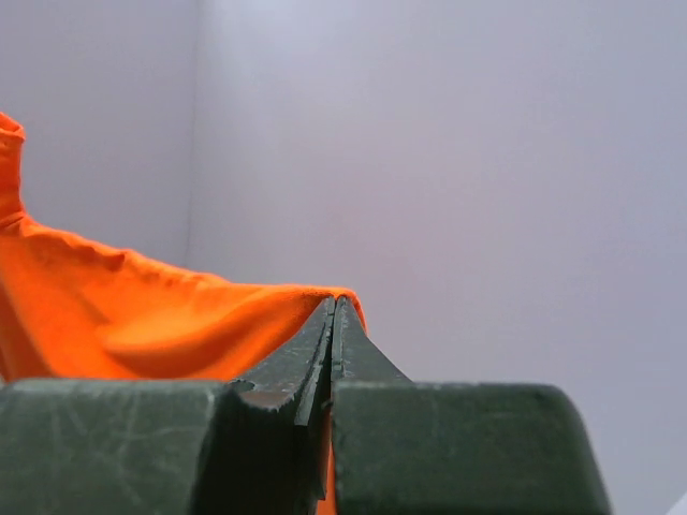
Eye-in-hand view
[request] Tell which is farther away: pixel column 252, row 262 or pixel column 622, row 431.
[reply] Pixel column 252, row 262
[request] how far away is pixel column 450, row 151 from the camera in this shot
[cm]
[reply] About 71.6 cm
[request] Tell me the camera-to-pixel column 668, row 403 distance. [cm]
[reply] About 64.7 cm
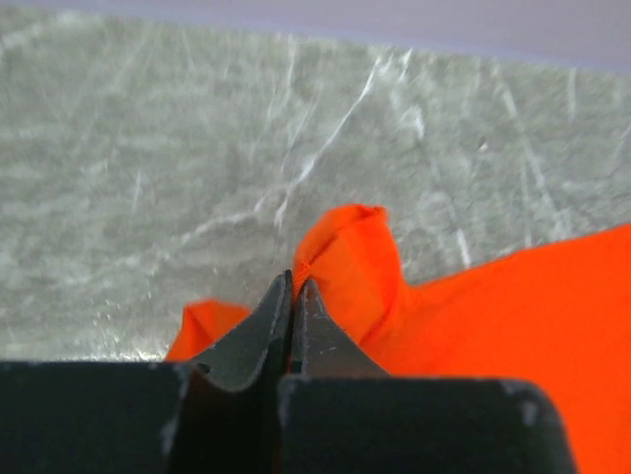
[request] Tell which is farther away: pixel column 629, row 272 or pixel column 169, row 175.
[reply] Pixel column 629, row 272
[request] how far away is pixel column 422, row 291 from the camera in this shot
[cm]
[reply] About 32.2 cm
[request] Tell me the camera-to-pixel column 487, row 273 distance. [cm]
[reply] About 34.0 cm
